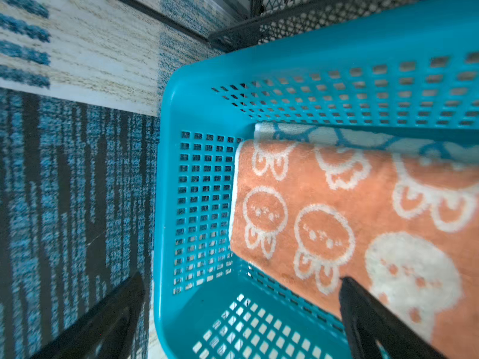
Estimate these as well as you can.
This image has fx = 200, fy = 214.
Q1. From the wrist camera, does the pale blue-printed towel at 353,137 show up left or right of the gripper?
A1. right

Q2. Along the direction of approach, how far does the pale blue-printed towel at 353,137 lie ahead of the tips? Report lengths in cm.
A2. 9.9 centimeters

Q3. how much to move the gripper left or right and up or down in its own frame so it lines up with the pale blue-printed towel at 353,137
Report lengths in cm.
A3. right by 9.4 centimeters; up by 3.9 centimeters

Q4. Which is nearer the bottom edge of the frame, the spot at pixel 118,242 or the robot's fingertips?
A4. the robot's fingertips

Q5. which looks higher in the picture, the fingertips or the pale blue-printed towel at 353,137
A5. the pale blue-printed towel at 353,137

